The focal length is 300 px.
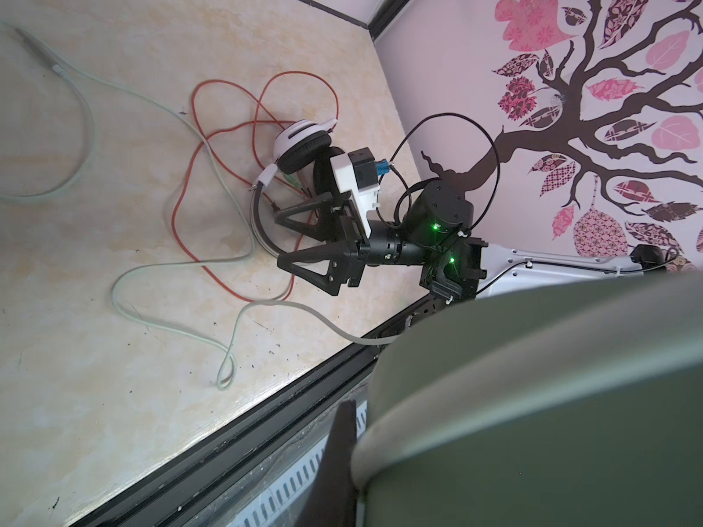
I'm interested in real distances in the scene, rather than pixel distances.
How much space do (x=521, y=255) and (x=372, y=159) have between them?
0.23m

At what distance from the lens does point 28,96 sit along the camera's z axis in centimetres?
33.7

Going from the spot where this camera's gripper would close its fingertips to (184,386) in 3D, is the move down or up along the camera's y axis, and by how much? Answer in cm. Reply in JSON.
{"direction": "down", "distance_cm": 9.3}

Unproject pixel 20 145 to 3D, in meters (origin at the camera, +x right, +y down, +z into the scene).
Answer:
(-0.355, -0.119, 0.326)

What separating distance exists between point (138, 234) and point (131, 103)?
172 millimetres

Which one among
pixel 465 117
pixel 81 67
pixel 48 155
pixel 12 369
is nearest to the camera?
pixel 12 369

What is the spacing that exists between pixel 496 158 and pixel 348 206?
0.55 m

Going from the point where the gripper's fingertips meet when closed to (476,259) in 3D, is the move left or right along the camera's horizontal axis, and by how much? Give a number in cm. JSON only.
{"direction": "right", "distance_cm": 16.4}

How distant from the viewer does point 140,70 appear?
0.41 metres

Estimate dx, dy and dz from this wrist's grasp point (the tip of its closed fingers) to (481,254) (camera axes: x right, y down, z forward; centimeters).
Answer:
(17.3, -5.8, 29.3)

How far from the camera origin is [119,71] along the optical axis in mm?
398

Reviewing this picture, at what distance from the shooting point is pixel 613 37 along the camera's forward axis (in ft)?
1.73

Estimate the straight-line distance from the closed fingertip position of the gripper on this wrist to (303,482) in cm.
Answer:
42.3

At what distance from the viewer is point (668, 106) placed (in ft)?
1.64

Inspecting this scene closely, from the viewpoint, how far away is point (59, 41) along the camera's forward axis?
0.36 metres

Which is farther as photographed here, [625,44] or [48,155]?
[625,44]

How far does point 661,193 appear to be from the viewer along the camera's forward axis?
53.4cm

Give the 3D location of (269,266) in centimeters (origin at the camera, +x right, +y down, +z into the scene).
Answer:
(-12.9, 0.4, 47.6)

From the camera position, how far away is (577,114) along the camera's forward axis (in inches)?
23.36

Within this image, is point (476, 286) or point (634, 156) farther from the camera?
point (634, 156)

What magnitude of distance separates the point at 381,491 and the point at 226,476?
0.41m

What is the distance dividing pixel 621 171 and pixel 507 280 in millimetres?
444

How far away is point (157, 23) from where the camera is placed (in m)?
0.44

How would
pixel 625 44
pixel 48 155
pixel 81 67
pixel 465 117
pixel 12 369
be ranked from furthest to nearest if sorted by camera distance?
pixel 465 117 → pixel 625 44 → pixel 81 67 → pixel 48 155 → pixel 12 369

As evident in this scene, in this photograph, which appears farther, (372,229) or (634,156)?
(634,156)

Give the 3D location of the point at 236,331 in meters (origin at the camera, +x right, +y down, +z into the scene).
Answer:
(-0.160, 0.089, 0.425)

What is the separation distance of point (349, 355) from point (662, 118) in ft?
2.30
